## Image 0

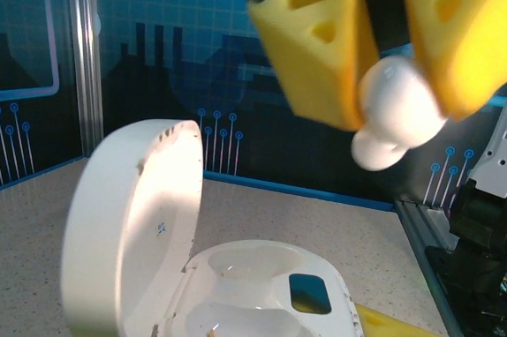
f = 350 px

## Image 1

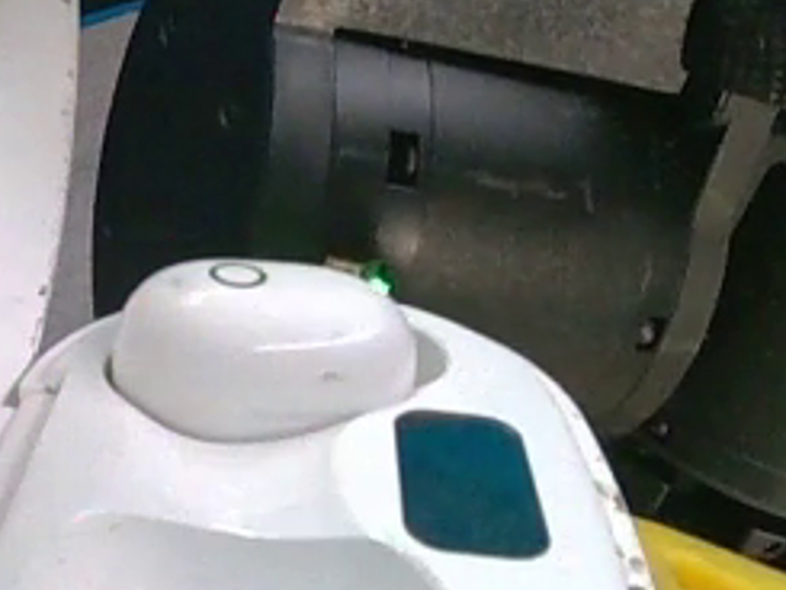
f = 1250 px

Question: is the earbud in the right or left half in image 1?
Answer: Left.

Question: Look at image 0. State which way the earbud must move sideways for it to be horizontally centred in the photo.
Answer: Left.

